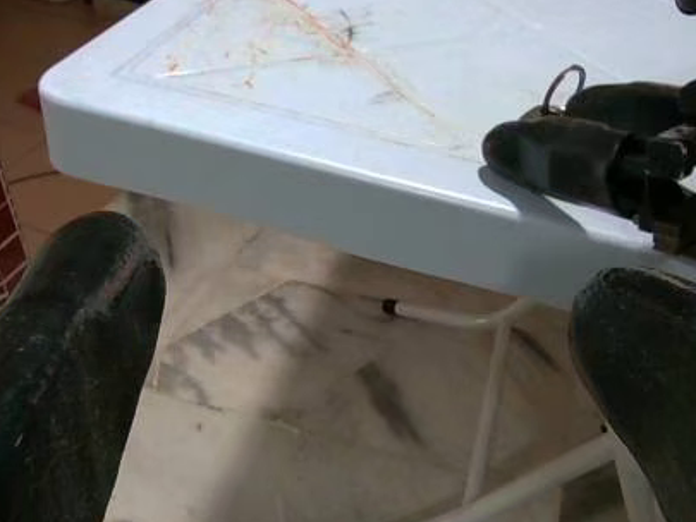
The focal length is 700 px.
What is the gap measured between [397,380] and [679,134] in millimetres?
873

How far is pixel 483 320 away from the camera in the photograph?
1.140 metres

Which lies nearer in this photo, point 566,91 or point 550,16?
point 566,91

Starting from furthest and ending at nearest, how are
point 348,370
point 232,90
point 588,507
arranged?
point 348,370, point 588,507, point 232,90

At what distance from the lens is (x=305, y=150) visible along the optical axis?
0.289 meters

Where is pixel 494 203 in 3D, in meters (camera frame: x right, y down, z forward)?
(0.057, -0.023, 0.272)

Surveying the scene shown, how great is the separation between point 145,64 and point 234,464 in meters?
0.717

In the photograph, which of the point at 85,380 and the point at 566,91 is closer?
the point at 85,380

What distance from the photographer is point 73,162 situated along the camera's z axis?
32.4 cm

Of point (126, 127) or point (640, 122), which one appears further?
point (126, 127)

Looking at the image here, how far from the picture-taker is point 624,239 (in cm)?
25.9

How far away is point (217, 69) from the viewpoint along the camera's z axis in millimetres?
336

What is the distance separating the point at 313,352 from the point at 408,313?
0.175 metres

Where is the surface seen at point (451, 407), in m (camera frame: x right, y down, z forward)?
(0.152, 0.215, 1.035)

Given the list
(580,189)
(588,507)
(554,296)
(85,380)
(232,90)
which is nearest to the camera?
(85,380)

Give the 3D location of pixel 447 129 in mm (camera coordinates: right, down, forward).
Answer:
(45, -59, 311)

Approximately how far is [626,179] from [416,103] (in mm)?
123

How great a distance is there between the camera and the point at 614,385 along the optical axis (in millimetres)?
94

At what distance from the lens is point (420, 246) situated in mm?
291

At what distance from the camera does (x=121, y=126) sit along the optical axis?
303 mm

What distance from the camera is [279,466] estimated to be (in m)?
0.951

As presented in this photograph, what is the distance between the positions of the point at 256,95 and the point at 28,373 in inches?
10.74

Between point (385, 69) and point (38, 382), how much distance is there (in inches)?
12.22
